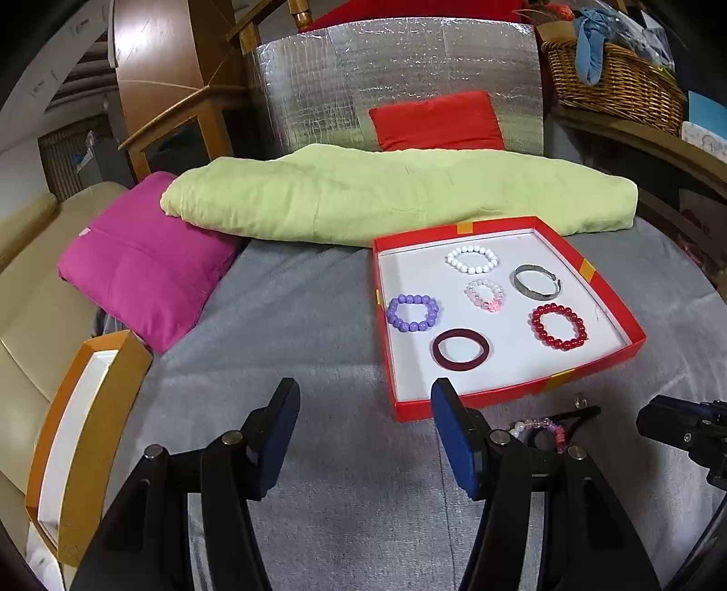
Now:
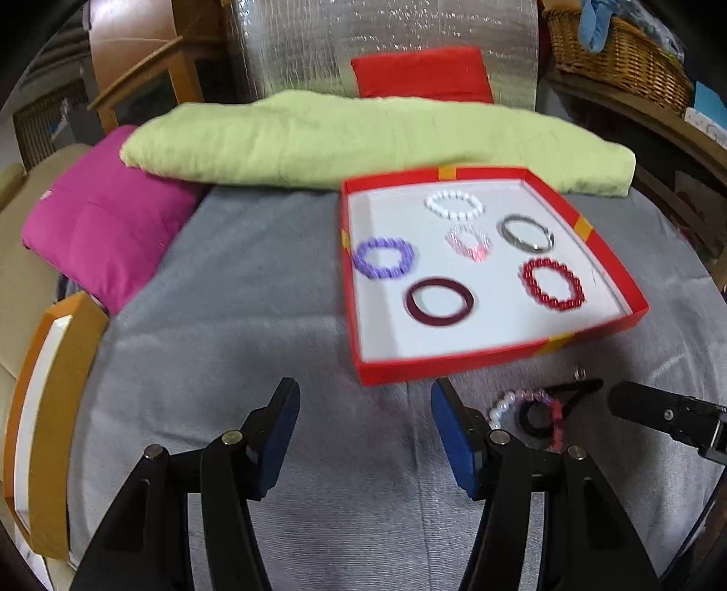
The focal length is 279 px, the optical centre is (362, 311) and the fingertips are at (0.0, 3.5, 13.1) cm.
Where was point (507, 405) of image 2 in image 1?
[517, 433]
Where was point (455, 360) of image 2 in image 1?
[474, 398]
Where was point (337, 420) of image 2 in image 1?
[377, 450]
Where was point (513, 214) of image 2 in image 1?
[524, 264]
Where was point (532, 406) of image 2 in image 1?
[539, 433]
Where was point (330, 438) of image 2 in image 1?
[371, 465]
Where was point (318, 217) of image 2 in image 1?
[352, 273]
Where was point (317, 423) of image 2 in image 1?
[361, 453]
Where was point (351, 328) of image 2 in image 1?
[388, 374]
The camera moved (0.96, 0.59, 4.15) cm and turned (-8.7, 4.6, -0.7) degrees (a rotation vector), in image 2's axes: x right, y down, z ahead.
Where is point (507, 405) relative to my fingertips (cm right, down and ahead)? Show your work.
In image 1: (517, 433)
Lens distortion: too large to triangulate
Estimated depth: about 15.4 cm
Right of the camera: about 9.2 cm
Down from the camera: about 6.0 cm
Offset = (right, down, depth) - fingertips = (9.2, 6.0, 15.4) - (0.0, 3.5, 13.1) = (9.2, 2.5, 2.3) cm
Between the fingers? no
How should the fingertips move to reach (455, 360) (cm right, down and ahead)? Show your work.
In image 1: (474, 398)
Lens distortion: too large to triangulate
Estimated depth: about 16.1 cm
Right of the camera: about 5.6 cm
Down from the camera: about 3.0 cm
Offset = (right, down, depth) - fingertips = (5.6, 3.0, 16.1) - (0.0, 3.5, 13.1) = (5.6, -0.5, 3.0) cm
Between the fingers? no
